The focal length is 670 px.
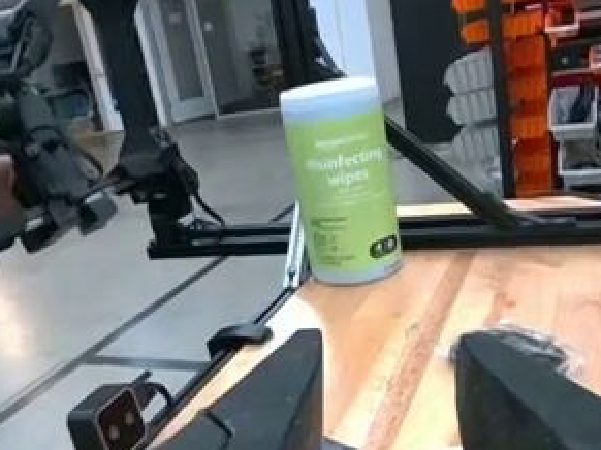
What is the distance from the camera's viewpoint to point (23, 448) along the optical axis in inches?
81.63

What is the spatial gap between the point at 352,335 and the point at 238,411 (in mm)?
542

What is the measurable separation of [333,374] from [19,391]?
88.64 inches

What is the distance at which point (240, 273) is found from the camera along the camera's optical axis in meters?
3.230

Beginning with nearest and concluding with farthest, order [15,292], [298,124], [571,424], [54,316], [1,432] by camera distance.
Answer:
1. [571,424]
2. [298,124]
3. [1,432]
4. [54,316]
5. [15,292]

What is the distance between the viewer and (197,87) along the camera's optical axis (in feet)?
17.675

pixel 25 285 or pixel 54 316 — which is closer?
pixel 54 316

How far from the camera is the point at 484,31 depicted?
8.345 feet

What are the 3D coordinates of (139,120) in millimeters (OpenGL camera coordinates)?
(-199, 129, -839)

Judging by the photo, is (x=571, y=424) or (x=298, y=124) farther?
(x=298, y=124)

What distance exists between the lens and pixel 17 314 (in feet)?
10.664

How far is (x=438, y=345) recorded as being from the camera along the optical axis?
560 mm

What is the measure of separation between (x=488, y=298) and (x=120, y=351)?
2.230 meters

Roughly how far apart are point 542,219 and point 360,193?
220mm

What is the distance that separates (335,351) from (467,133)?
91.01 inches

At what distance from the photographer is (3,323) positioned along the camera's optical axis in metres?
3.161

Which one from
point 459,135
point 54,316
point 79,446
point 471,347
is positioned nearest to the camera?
point 471,347

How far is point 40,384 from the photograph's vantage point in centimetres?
246.4

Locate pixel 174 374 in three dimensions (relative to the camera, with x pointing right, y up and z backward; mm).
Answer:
(-444, -530, -2366)

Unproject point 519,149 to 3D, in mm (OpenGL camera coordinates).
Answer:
(825, 283, -2503)

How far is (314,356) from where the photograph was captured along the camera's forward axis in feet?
0.303

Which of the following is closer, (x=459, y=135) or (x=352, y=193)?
(x=352, y=193)

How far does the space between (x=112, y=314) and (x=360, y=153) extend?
2.555m
